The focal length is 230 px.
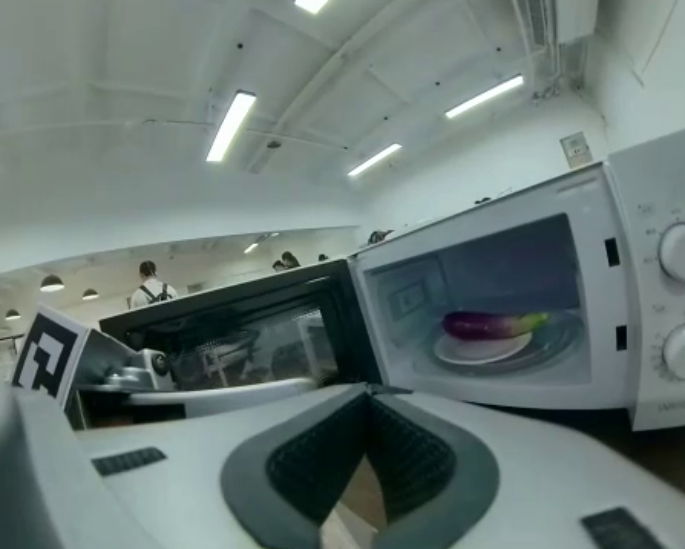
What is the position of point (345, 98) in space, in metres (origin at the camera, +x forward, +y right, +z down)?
(2.867, -0.004, -2.543)

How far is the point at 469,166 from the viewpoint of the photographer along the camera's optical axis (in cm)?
357.4

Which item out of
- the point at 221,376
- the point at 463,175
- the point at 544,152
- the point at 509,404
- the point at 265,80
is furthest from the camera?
the point at 463,175

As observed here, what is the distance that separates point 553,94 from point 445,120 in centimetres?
200.0

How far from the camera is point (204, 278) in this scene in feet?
14.405

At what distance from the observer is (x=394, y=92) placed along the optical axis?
2834 millimetres

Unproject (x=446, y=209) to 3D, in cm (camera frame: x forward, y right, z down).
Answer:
(403.5, 197.4, -124.6)

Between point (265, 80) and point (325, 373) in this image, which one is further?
point (265, 80)

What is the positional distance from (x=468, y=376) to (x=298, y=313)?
25.2 cm

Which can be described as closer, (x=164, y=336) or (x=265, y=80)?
(x=164, y=336)

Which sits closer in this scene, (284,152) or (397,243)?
(397,243)

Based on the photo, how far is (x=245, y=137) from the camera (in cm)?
312.5

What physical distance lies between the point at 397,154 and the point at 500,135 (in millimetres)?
2029

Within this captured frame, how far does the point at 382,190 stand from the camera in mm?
4919

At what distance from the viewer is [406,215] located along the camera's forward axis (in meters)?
4.653

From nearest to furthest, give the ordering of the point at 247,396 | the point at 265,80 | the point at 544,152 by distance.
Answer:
1. the point at 247,396
2. the point at 265,80
3. the point at 544,152

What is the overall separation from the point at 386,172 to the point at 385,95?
1.975 meters

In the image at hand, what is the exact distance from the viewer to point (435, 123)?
139.63 inches

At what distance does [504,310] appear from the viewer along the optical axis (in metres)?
0.433

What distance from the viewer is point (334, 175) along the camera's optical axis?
16.031ft

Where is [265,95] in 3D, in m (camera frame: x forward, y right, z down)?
(2.564, -1.070, -2.351)

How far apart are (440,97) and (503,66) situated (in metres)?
1.096

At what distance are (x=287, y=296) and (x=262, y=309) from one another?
0.121ft
